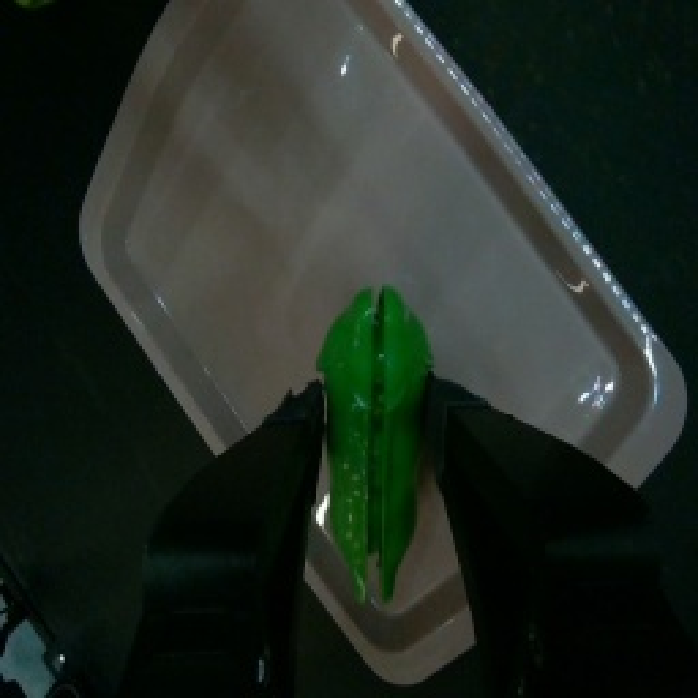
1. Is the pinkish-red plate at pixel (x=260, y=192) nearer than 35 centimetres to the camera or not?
Yes.
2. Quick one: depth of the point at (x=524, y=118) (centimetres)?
14.7
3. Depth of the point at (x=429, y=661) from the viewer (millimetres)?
178
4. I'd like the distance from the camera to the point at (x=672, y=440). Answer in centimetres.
13.7
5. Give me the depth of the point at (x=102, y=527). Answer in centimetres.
24.1
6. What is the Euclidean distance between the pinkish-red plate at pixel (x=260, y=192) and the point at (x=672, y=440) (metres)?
0.165
